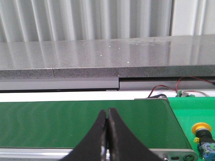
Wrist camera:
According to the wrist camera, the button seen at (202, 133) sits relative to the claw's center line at 0.155 metres down.
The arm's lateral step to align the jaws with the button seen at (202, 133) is 0.190 metres right.
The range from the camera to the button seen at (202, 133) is 0.337 metres.
